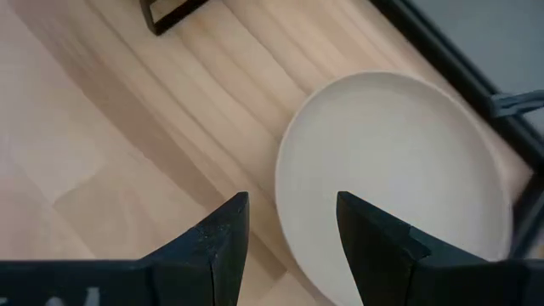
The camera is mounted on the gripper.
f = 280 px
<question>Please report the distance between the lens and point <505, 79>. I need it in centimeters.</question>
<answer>30.0cm or so.</answer>
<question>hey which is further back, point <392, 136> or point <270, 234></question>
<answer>The more distant is point <392, 136>.</answer>
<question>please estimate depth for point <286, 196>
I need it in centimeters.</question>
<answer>I'd say 23.2cm.</answer>
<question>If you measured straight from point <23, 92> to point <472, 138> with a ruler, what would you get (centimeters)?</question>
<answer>They're about 41.3cm apart.</answer>
